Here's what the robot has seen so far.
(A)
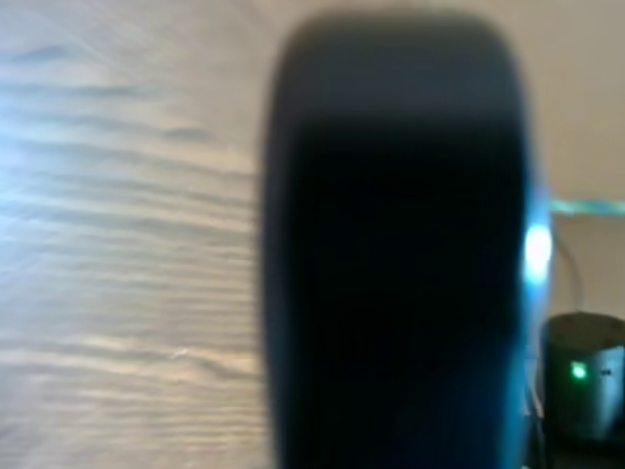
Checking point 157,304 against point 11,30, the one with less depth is point 11,30.
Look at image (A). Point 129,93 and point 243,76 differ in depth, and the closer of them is point 129,93.
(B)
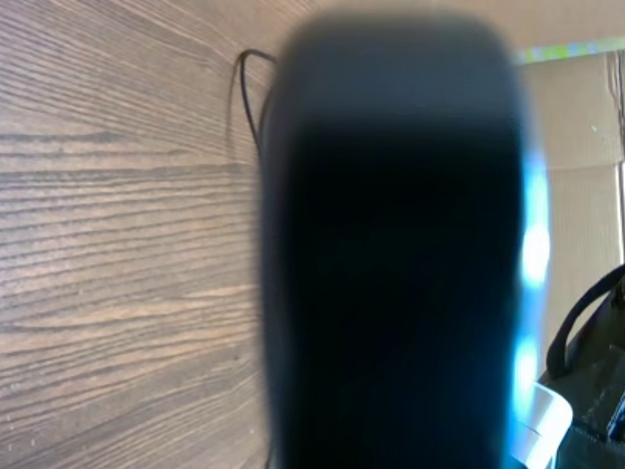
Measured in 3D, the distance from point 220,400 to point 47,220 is 0.22m.
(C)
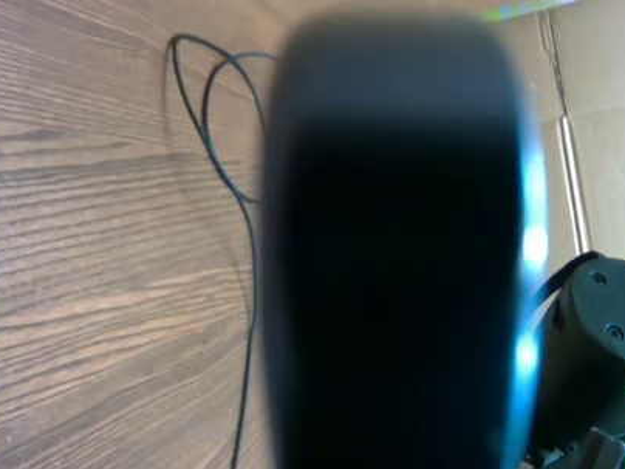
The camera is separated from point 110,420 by 0.37m.
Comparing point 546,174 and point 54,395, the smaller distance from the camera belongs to point 54,395.
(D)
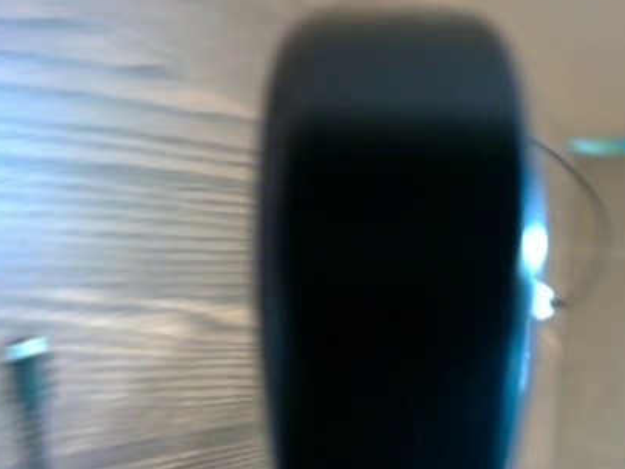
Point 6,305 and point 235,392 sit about 0.14m from each other.
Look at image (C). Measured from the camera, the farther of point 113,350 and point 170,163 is point 170,163.
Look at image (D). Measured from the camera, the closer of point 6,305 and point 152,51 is point 6,305.
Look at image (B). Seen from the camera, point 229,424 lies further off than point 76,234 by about 0.12m.
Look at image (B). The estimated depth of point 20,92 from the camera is 0.31m.
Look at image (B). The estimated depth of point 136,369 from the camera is 0.37m.
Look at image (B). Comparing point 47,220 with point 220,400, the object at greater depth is point 220,400.
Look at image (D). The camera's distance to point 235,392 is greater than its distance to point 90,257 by 0.07m.
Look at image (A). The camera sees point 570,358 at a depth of 0.27m.
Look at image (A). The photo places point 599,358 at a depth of 0.26m.
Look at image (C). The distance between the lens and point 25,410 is 0.32m.
